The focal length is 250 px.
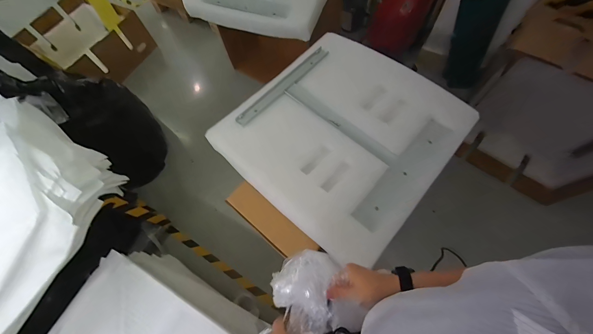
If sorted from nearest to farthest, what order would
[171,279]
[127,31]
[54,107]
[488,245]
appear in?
[171,279], [54,107], [488,245], [127,31]

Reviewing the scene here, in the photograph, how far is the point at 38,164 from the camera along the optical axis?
844 mm

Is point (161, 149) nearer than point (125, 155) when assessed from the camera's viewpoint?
No

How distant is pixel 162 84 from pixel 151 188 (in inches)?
46.38

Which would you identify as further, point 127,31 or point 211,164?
point 127,31

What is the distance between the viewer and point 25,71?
1.855 m

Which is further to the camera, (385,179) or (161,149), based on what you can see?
(161,149)

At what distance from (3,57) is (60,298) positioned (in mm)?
1677

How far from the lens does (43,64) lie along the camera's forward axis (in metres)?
1.931

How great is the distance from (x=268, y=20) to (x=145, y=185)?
4.542 feet

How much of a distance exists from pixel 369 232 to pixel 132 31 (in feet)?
8.730

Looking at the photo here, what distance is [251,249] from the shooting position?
59.93 inches

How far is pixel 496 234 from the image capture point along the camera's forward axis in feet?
5.470

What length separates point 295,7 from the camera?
1165mm

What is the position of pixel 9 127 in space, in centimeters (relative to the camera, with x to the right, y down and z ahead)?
(-102.7, -14.0, 89.7)

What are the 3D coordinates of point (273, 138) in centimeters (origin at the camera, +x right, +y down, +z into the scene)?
(-8.4, -10.3, 90.1)

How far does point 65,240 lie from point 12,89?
1.099 m

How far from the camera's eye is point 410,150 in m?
0.858

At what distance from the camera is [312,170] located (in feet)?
2.755

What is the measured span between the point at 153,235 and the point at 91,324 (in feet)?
1.660

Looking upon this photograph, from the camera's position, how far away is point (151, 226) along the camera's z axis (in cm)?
148.7

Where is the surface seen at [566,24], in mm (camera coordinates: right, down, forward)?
(1238, -651, 1148)

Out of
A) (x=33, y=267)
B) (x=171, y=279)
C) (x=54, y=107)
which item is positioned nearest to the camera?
(x=33, y=267)
